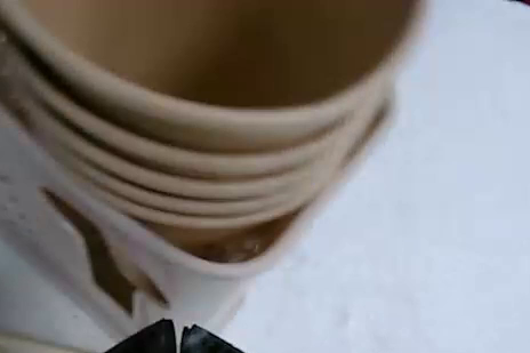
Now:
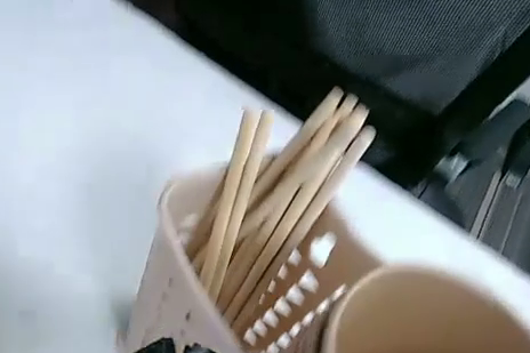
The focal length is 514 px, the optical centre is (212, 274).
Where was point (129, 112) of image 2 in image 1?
out of view
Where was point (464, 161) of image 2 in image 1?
out of view
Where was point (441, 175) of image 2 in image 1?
out of view
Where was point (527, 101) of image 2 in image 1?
out of view
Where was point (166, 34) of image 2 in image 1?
out of view
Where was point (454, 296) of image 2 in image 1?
out of view
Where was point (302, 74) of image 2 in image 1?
out of view
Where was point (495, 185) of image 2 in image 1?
out of view
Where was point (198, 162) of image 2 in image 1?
out of view
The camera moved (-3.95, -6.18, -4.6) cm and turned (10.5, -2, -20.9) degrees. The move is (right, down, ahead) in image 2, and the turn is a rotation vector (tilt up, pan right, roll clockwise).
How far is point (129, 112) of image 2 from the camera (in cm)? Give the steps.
Match in image 1: out of view, so can't triangulate
Depth by eye ≈ 40.9 cm
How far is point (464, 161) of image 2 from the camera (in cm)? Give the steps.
Match in image 1: out of view, so can't triangulate
Depth by eye ≈ 66.1 cm
